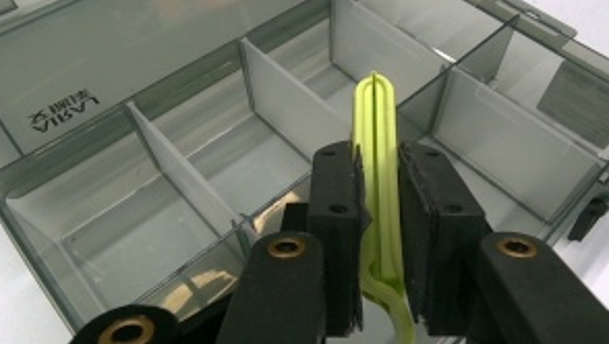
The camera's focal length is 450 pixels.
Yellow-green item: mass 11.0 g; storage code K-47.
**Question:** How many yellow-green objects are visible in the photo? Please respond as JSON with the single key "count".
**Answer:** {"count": 1}

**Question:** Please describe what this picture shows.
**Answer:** The picture shows a black gripper holding a slender yellow-green clip-like item above a transparent grey plastic box divided into compartments.

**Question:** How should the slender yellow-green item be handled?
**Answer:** It should be held with gentle, even pressure on its sides so that it neither bends nor slips.

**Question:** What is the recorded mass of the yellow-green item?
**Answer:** The recorded mass of the yellow-green item is 11.0 g.

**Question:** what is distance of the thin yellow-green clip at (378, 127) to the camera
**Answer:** 98 mm.

